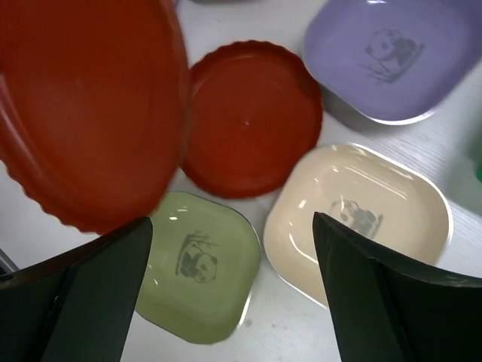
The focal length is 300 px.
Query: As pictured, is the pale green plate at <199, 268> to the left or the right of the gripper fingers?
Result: left
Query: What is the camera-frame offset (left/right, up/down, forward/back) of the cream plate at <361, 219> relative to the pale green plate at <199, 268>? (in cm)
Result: 16.6 right, then 6.0 up, then 4.3 back
